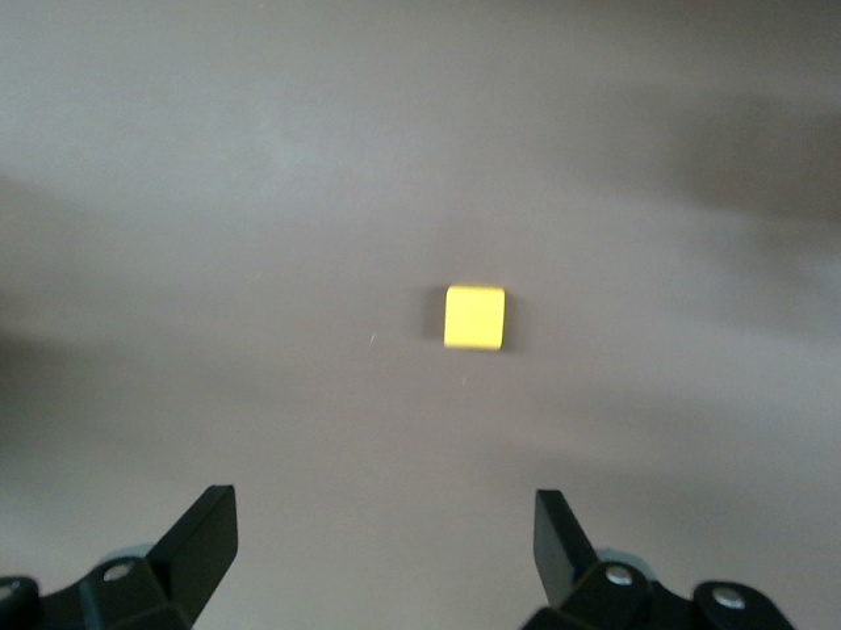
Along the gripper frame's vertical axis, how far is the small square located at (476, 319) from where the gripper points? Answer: up: 25 millimeters
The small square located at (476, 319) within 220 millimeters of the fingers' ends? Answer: no
